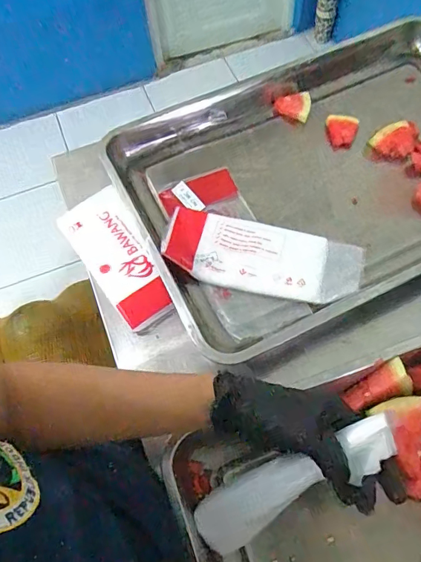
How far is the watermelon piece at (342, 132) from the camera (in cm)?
69.9
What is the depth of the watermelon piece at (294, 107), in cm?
74.1
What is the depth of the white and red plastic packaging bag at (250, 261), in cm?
59.2
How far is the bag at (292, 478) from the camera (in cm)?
38.7
